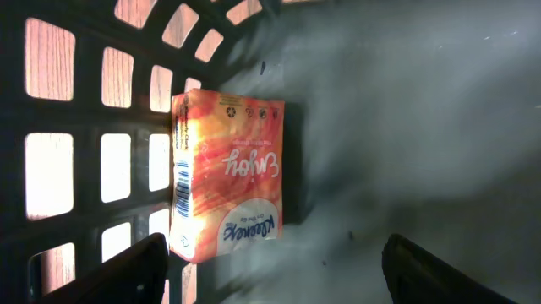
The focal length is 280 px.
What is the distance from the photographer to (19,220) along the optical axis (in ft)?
0.246

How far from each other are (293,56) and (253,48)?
0.022 m

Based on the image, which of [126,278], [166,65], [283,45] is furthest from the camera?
[283,45]

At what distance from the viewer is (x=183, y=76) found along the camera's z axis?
130 mm

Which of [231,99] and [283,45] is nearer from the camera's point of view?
[231,99]

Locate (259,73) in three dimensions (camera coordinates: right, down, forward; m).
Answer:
(-0.007, -0.043, 0.150)

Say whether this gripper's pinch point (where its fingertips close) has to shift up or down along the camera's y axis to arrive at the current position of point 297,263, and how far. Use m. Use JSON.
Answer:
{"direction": "down", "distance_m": 0.030}

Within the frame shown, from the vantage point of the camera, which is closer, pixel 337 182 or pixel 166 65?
pixel 166 65

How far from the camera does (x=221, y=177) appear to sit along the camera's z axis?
11.8 cm

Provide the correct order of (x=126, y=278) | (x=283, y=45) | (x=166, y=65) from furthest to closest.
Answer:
(x=283, y=45)
(x=166, y=65)
(x=126, y=278)

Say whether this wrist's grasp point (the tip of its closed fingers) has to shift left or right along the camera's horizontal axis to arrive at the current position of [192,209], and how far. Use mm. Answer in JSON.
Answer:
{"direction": "left", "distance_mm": 32}

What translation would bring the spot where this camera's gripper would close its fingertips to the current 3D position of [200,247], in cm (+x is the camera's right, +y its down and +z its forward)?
(-2.9, 0.6, 1.9)

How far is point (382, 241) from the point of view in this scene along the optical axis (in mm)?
147

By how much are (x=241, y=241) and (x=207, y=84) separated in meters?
0.082

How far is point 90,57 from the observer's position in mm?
89

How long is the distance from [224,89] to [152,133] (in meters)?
0.052

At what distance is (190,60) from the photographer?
0.431 feet

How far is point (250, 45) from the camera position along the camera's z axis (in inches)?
5.82

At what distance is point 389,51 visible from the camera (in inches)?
5.37

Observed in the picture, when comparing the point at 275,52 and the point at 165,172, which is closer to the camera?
the point at 165,172

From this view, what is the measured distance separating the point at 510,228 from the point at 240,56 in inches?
6.40

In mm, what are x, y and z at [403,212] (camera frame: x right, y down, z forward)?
(69, 31, 143)

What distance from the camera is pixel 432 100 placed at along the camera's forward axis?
135 mm

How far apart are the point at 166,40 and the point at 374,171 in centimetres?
11.7

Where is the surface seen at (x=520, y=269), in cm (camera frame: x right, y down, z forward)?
(12.2, 5.8, 13.4)

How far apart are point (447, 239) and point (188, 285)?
0.453 feet

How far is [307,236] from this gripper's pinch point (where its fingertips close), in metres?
0.064
